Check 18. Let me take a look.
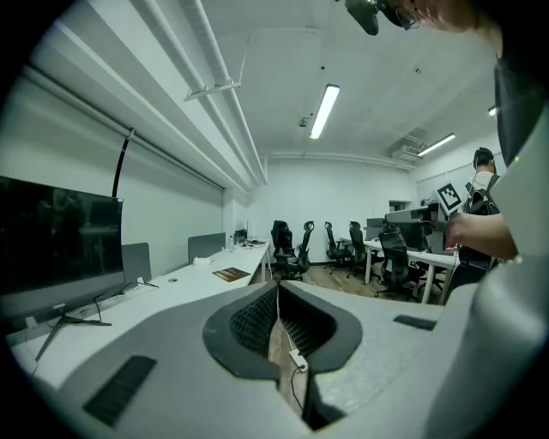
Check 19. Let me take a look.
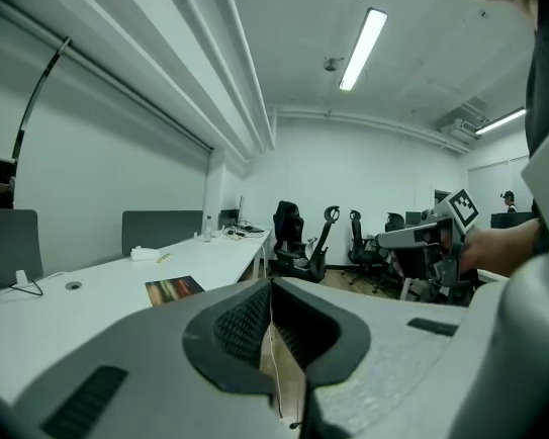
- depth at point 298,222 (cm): 211
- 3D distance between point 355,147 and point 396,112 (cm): 138
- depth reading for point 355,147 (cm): 263
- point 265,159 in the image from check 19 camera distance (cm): 278
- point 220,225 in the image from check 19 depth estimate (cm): 189
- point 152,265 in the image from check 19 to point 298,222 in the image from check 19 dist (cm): 177
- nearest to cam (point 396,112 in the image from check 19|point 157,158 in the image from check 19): point 157,158 in the image from check 19
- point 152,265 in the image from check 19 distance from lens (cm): 64
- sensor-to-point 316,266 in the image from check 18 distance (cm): 318
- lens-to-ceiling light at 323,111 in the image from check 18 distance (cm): 163
